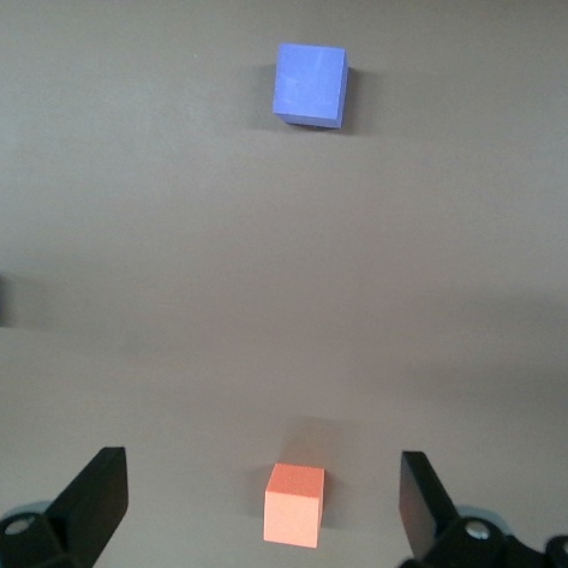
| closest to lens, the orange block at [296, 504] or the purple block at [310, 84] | the purple block |
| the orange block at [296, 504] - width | 6.3 cm |
